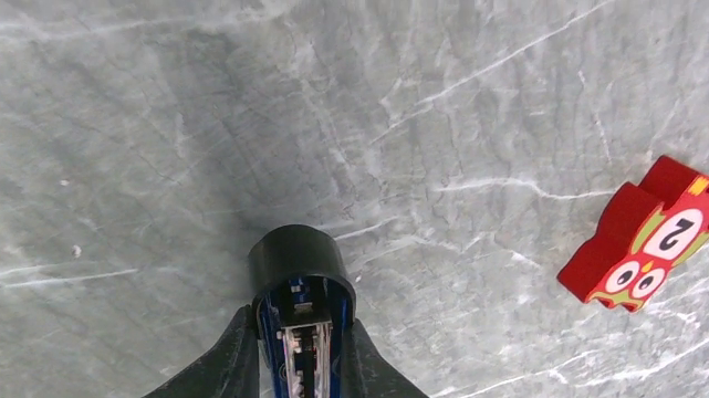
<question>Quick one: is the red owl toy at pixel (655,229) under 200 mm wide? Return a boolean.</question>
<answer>true</answer>
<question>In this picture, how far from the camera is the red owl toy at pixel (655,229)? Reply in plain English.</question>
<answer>The range from the camera to the red owl toy at pixel (655,229) is 0.202 m.</answer>
